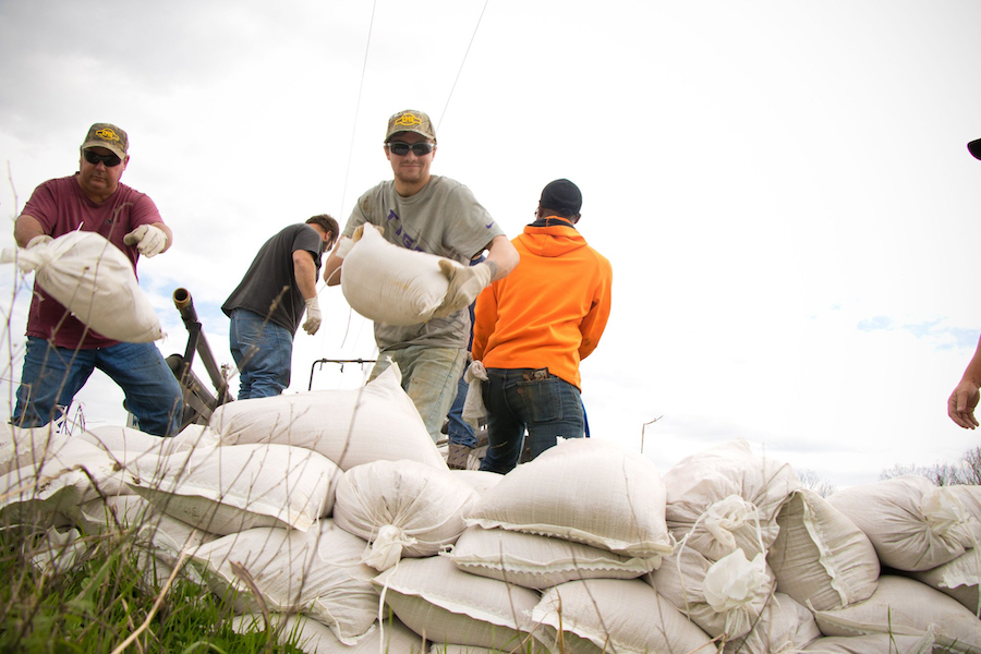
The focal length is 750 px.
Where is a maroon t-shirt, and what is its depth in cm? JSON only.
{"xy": [86, 217], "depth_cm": 272.5}
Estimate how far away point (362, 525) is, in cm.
183.7
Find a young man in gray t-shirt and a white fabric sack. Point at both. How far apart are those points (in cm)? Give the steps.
Young man in gray t-shirt: pixel (438, 234), depth ~ 249.2 cm
White fabric sack: pixel (336, 422), depth ~ 214.3 cm
Gap in the image plane ~ 63.6 cm
Depth gap = 249.2 - 214.3 = 34.9 cm
Total distance = sqrt(gap in the image plane**2 + depth gap**2) = sqrt(63.6**2 + 34.9**2) = 72.5 cm
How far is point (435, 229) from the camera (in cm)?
248.7
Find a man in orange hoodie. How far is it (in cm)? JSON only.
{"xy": [541, 331], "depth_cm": 251.2}
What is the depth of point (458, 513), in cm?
187.9
